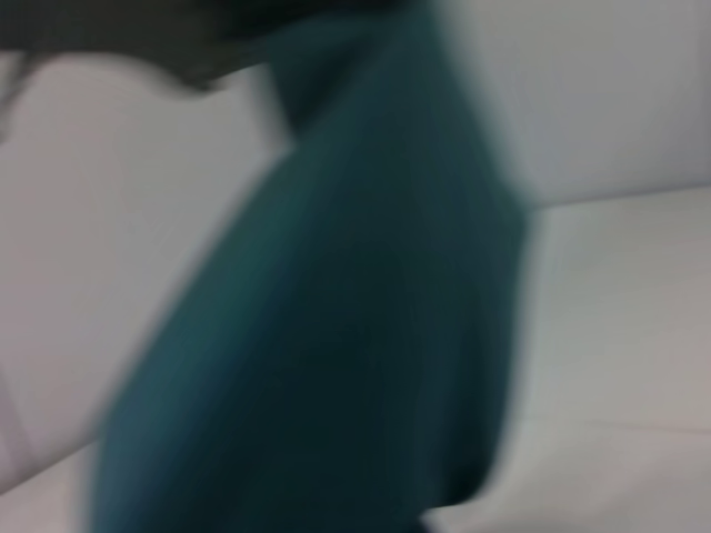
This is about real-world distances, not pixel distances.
[request] How much is the distance from the spot at column 550, row 335 to the spot at column 640, row 92?
[reply] 0.477 metres or so.
[request] At what distance from the camera does the spot at column 574, row 99 appear?
[reply] The camera is 0.964 metres from the spot at column 574, row 99.
[request] What's the range from the camera to the spot at column 550, row 335?
[reply] I'd say 0.590 metres.
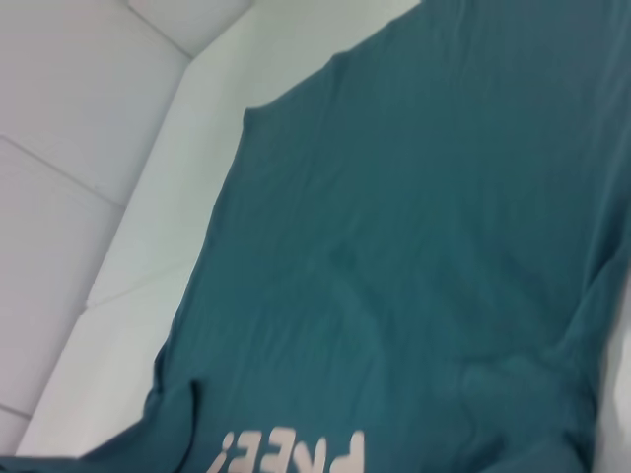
[request] How much is the distance from the white bench at column 149, row 285 to the spot at column 423, row 149?
[reply] 0.482 metres or so.
[request] At what distance from the camera does the spot at column 423, row 149 appear?
[reply] The camera is 0.511 metres from the spot at column 423, row 149.
[request] What's the range from the camera to the white bench at column 149, row 285?
[reply] I'd say 0.836 metres.
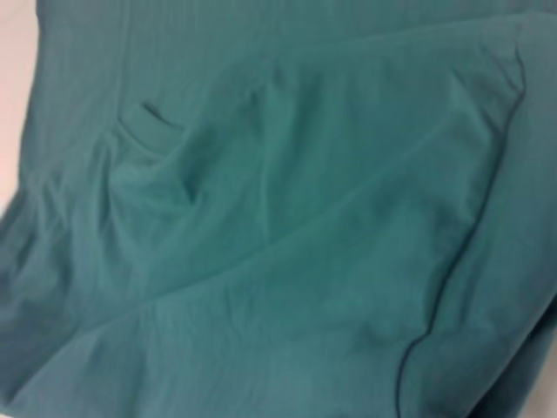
[request] How much is the distance from the spot at column 13, row 185 to the spot at column 41, row 36?
[reply] 0.174 metres or so.
[request] At what distance from the camera does the spot at column 41, row 36 appear?
[reply] The camera is 0.607 metres from the spot at column 41, row 36.
[request] What's the range from the camera to the spot at column 23, row 50?
[reply] I'd say 0.643 metres.
